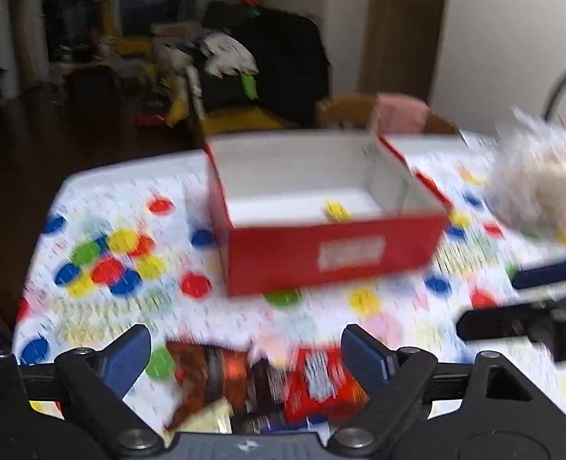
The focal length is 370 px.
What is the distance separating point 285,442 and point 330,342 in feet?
1.098

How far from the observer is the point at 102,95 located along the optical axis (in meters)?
3.256

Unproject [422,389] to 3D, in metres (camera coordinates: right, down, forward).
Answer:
(0.035, 0.038, 0.079)

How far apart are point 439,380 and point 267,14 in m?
2.249

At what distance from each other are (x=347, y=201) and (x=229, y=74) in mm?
1551

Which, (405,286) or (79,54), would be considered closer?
(405,286)

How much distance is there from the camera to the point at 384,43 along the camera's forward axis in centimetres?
224.7

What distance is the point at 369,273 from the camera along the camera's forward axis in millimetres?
448

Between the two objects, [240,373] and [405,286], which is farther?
[405,286]

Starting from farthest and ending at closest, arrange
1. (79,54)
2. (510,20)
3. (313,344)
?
(79,54) → (510,20) → (313,344)

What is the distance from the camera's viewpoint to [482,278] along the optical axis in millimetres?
476

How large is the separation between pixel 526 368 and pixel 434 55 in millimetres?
2775

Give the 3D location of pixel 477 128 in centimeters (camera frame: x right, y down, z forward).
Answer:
(73.3, -37.9, 120.7)

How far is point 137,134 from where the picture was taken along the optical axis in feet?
8.107

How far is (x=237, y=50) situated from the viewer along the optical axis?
6.125 ft

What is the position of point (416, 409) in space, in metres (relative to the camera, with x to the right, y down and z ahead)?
(0.033, 0.042, 0.077)

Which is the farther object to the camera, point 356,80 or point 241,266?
point 356,80

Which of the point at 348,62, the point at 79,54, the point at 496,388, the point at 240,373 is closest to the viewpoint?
the point at 496,388

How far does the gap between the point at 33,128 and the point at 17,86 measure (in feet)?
5.207

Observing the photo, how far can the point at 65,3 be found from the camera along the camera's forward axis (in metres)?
3.380

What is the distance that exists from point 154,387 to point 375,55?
2512 mm

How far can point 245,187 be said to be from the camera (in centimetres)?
56.7

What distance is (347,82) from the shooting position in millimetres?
2344
